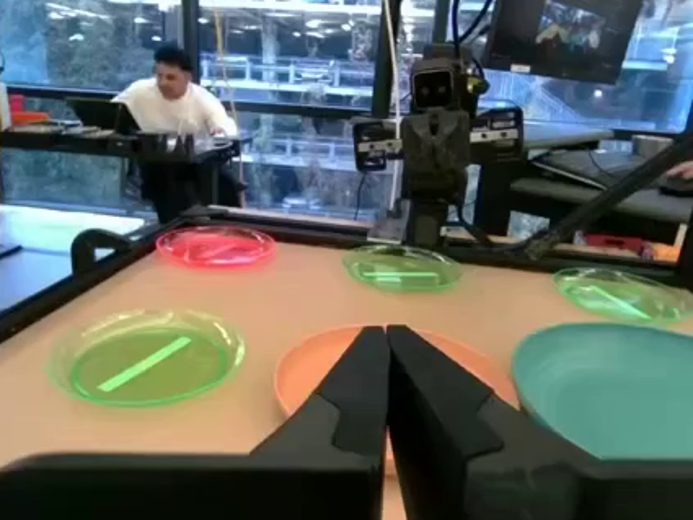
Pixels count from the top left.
Question: Find which of the spot at pixel [310, 95] and the spot at pixel [514, 188] lies farther from the camera.
Answer: spot at pixel [310, 95]

Question: So how far away from us is the spot at pixel [0, 424] in this picture, in inches? Number only.
Answer: 14.4

Question: Find the real distance, not the image one, between the spot at pixel [310, 95] and the spot at pixel [0, 424]. Give it in inches. Number only.
Answer: 126.1

Question: What's the camera's distance to the spot at pixel [636, 157], in inches? Number only.
Answer: 50.7

Question: Report the point-to-point distance between the spot at pixel [80, 274] and the spot at pixel [15, 313]. Give it in inches. Number only.
Answer: 4.2

Question: How far off is the spot at pixel [602, 98] from whoever took this picture, in inches? Number only.
Answer: 126.8

Question: Depth estimate for the spot at pixel [80, 274], please. Give it in inches. Number only.
Answer: 23.5

Question: Depth reading at the spot at pixel [15, 313], in inches? Number only.
Answer: 19.5

